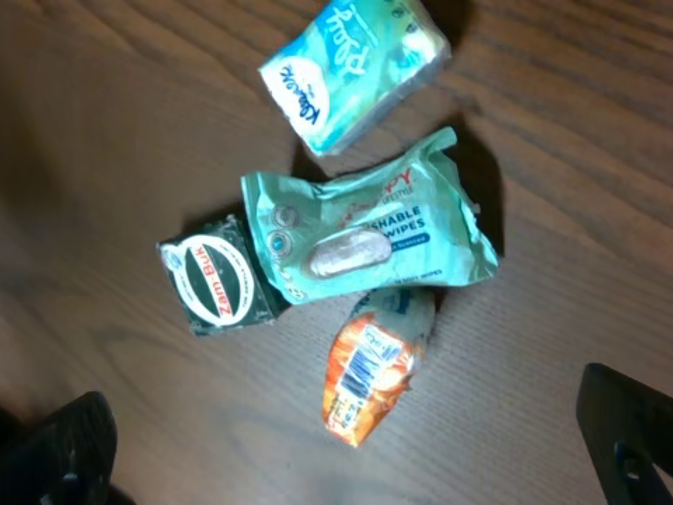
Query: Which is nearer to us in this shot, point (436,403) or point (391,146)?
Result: Point (391,146)
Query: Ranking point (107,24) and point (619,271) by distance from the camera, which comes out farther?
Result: Point (107,24)
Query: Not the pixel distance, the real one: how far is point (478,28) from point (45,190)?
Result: 30.1 cm
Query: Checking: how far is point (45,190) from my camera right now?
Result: 32.0 cm
